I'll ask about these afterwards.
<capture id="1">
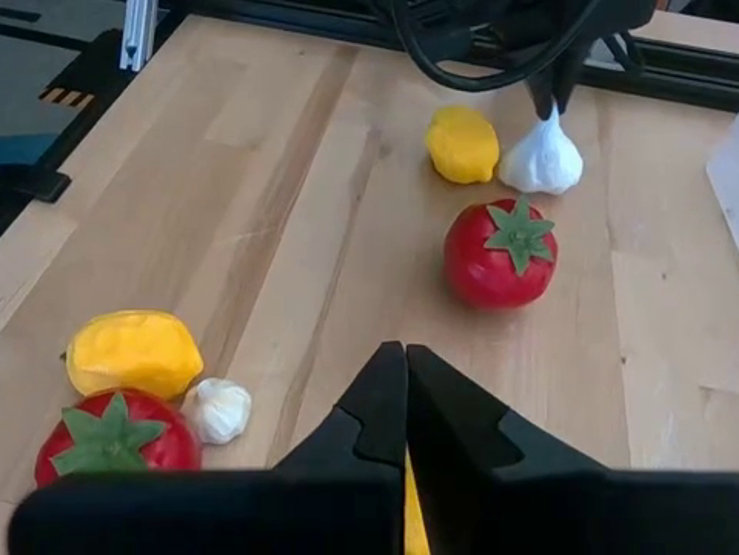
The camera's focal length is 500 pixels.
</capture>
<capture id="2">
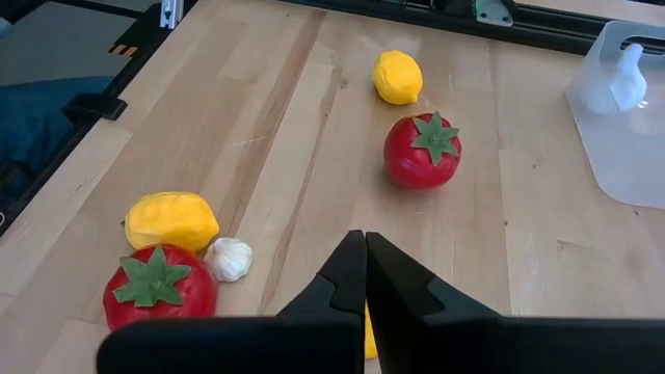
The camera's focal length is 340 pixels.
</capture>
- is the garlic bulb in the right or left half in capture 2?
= left
